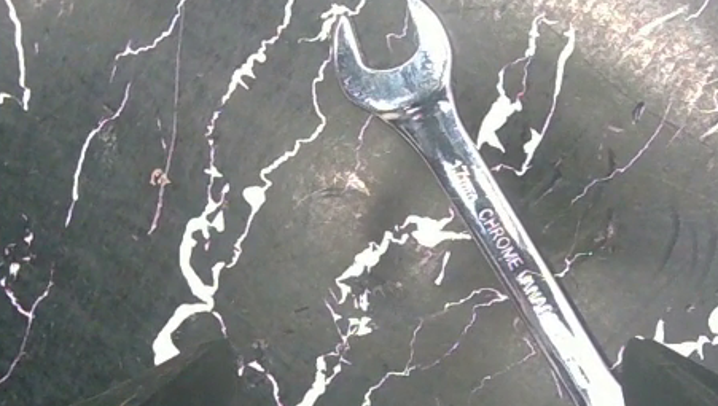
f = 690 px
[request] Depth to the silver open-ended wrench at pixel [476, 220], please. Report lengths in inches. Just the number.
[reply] 8.2
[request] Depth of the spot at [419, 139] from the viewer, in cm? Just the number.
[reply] 20.7
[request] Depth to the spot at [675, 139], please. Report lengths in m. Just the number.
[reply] 0.191
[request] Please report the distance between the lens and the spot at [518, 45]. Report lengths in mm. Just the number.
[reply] 197
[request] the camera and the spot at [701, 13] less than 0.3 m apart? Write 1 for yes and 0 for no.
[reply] 1
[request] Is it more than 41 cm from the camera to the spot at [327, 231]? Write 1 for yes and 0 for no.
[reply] 0
